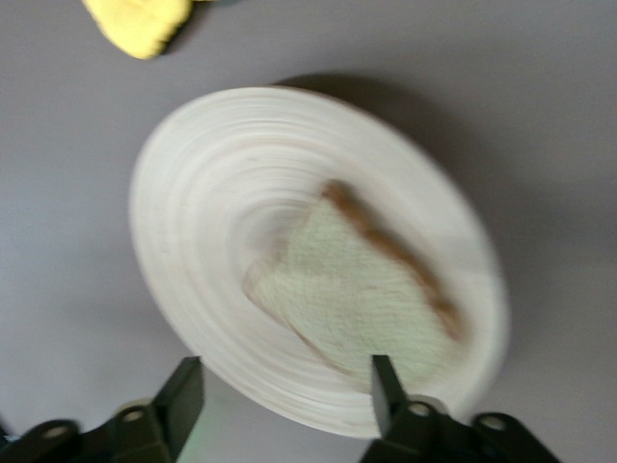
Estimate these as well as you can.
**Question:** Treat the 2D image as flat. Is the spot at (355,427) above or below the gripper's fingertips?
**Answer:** below

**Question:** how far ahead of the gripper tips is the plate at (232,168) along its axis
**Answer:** ~12.3 cm

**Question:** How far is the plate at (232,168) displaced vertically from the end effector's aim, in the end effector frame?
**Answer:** up: 9.4 cm

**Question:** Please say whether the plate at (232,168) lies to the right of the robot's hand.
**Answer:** no

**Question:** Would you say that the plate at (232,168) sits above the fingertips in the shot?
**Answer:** yes

